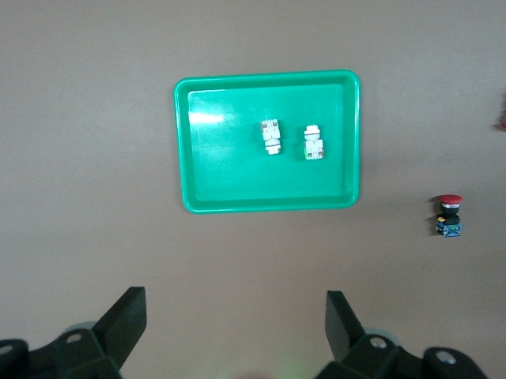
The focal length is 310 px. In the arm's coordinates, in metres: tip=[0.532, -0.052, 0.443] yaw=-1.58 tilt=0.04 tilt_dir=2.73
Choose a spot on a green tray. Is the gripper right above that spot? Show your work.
Green tray: pixel (269, 204)
Where the gripper would land: (254, 195)
Offset right in the image ~ 0.029 m
Offset up in the image ~ -0.017 m
Image right, in the arm's axes = (cos(yaw), sin(yaw)) = (cos(-1.58), sin(-1.58)) = (-0.009, -1.000)
Image up, in the arm's axes = (-sin(yaw), cos(yaw)) = (1.000, -0.009)
Move = offset right * image right + offset up * image up = 0.029 * (-0.009, -1.000) + (-0.017) * (1.000, -0.009) = (-0.017, -0.029) m
Goal = tip + move = (0.532, -0.052) + (-0.017, -0.029) = (0.515, -0.081) m
Length of the move = sqrt((-0.017)**2 + (-0.029)**2) = 0.034 m
Lined up (within 0.02 m)? 0.034 >= 0.02, so no
